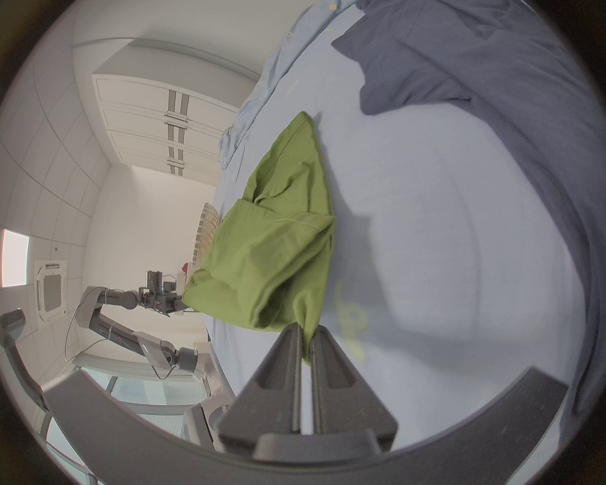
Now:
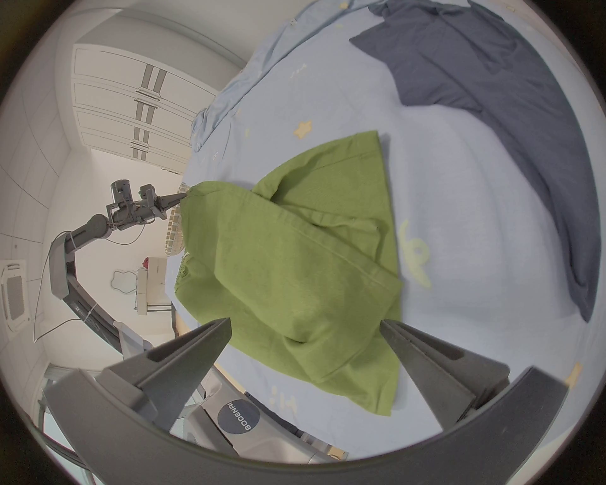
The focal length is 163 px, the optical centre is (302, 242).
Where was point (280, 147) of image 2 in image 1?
hidden
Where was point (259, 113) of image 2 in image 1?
[262, 136]
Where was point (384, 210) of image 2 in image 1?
[323, 262]
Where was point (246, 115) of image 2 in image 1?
[255, 137]
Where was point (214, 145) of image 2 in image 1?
[234, 165]
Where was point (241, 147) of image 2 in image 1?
[247, 171]
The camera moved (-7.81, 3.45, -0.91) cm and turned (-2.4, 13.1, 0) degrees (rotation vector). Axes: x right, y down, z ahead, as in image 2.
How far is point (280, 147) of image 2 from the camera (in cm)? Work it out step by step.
In image 1: hidden, so can't triangulate
Depth ≈ 24.6 cm
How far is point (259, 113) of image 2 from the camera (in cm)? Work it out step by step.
In image 1: (262, 136)
Lens distortion: too large to triangulate
Depth ≈ 34.1 cm
